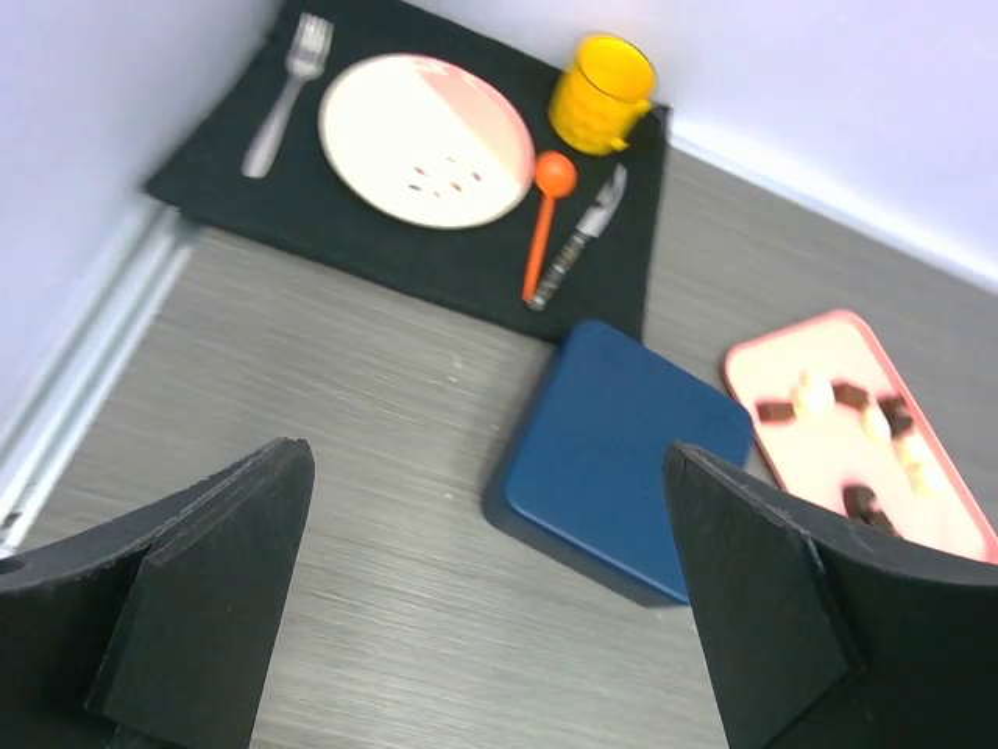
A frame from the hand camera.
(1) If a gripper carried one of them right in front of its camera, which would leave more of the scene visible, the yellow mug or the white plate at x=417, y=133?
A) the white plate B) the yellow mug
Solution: B
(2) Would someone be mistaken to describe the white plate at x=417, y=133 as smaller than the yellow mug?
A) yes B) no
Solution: A
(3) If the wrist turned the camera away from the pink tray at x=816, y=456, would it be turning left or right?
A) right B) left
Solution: B
